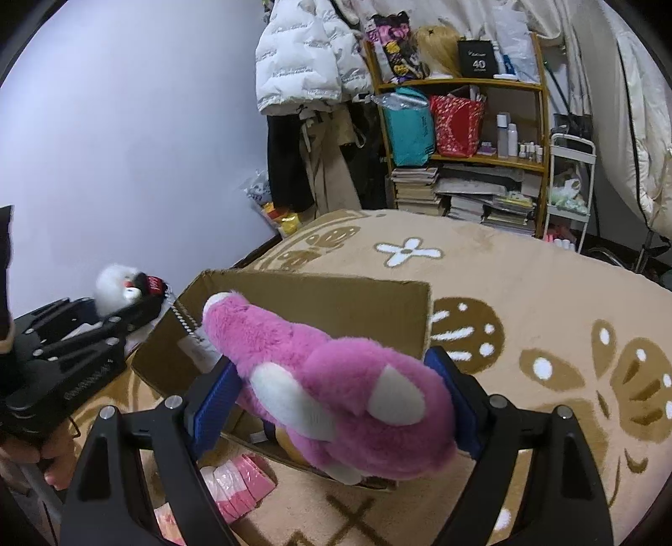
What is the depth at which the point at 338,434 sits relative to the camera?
7.5cm

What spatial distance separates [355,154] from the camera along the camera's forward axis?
1.097 m

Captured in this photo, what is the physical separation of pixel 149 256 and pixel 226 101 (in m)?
0.800

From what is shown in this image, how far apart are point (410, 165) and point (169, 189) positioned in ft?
3.406

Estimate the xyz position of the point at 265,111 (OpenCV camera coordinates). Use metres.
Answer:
(-0.240, -0.574, 0.733)

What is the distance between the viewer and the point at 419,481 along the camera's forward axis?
15.9cm

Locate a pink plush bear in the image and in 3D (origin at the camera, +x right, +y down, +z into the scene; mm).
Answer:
(336, 387), at (0, 33, 73)

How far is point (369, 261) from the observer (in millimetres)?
409

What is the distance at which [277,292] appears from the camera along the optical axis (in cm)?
25.0

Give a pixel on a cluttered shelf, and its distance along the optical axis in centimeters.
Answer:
(462, 147), 83.7 centimeters

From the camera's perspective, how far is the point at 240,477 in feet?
0.546

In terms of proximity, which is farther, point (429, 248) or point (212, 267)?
point (212, 267)

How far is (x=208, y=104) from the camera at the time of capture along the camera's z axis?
88.3 cm

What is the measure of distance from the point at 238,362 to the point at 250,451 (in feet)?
0.626

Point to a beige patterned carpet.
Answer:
[525,294]

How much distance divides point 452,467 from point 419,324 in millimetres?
135

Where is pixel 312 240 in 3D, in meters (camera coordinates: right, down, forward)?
(-0.048, -0.080, 0.545)

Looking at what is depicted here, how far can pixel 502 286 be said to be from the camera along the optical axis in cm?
30.3

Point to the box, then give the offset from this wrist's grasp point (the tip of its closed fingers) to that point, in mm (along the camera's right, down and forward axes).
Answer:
(336,290), offset (0, -27, 90)

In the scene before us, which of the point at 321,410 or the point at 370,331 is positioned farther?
the point at 370,331

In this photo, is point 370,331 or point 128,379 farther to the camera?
point 128,379
